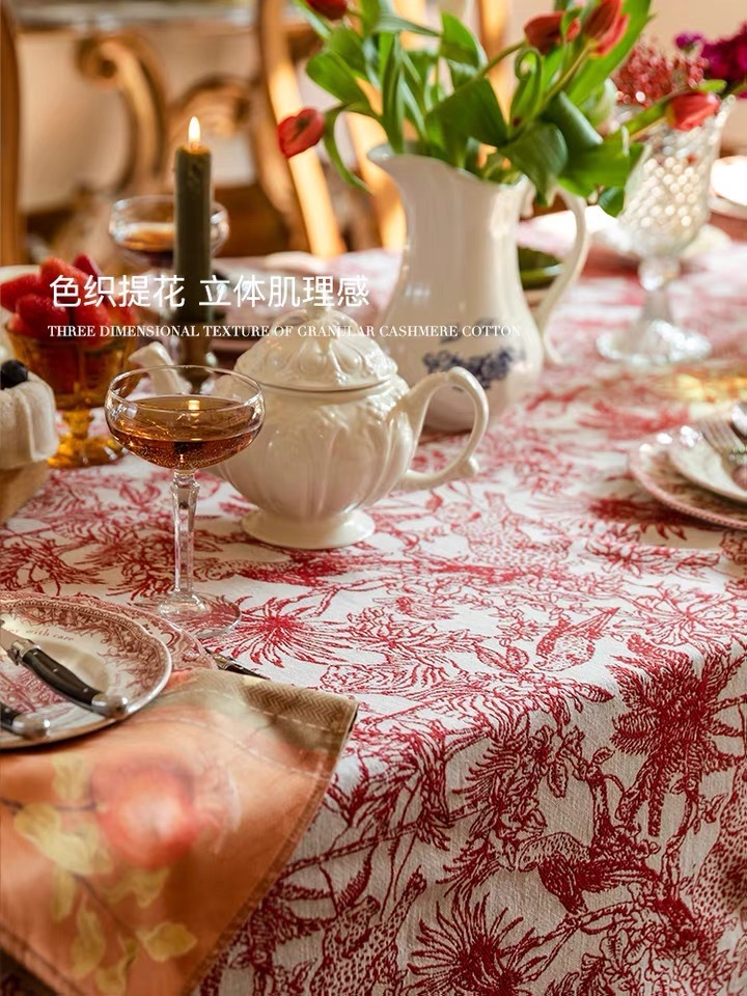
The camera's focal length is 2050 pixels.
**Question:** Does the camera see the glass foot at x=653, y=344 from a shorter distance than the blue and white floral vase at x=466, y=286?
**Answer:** Nope.

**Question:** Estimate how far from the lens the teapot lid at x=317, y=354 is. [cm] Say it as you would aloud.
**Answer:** One hundred forty-one centimetres.

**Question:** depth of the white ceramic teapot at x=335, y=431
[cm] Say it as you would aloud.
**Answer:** One hundred forty centimetres.

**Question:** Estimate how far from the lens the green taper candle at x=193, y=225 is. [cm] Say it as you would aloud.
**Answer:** One hundred fifty-nine centimetres.

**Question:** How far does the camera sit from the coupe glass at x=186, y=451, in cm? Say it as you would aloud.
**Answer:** One hundred twenty-nine centimetres.

